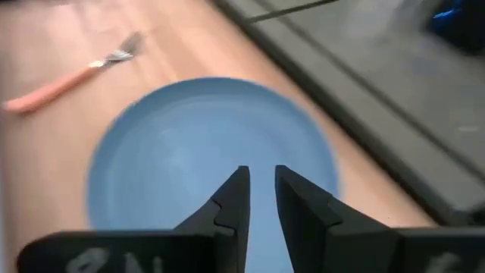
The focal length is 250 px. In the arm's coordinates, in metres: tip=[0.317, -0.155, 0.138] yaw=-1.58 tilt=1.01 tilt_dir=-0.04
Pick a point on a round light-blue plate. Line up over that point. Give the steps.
Round light-blue plate: pixel (213, 124)
Spot straight below the gripper: (246, 248)
Gap right in the picture ≈ -0.038 m
Gap up in the picture ≈ 0.138 m
Picture right, in the arm's axes = (cos(yaw), sin(yaw)) = (cos(-1.58), sin(-1.58)) = (-0.009, -1.000)
Picture up, in the arm's axes = (-sin(yaw), cos(yaw)) = (1.000, -0.009)
Move = gap right × picture right + gap up × picture up = -0.038 × (-0.009, -1.000) + 0.138 × (1.000, -0.009) = (0.138, 0.037) m
New position = tip + move = (0.317, -0.155) + (0.138, 0.037) = (0.455, -0.118) m
Distance to move = √(0.138² + 0.037²) = 0.143 m
Lined up to begin with (within 0.02 m)? 0.143 ≥ 0.02, so no
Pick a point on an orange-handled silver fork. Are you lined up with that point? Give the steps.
Orange-handled silver fork: pixel (26, 103)
Spot straight below the gripper: (246, 248)
Gap right in the picture ≈ -0.264 m
Gap up in the picture ≈ 0.157 m
Picture right, in the arm's axes = (cos(yaw), sin(yaw)) = (cos(-1.58), sin(-1.58)) = (-0.009, -1.000)
Picture up, in the arm's axes = (-sin(yaw), cos(yaw)) = (1.000, -0.009)
Move = gap right × picture right + gap up × picture up = -0.264 × (-0.009, -1.000) + 0.157 × (1.000, -0.009) = (0.159, 0.263) m
New position = tip + move = (0.317, -0.155) + (0.159, 0.263) = (0.476, 0.108) m
Distance to move = √(0.159² + 0.263²) = 0.307 m
Lined up (within 0.02 m)? 0.307 ≥ 0.02, so no
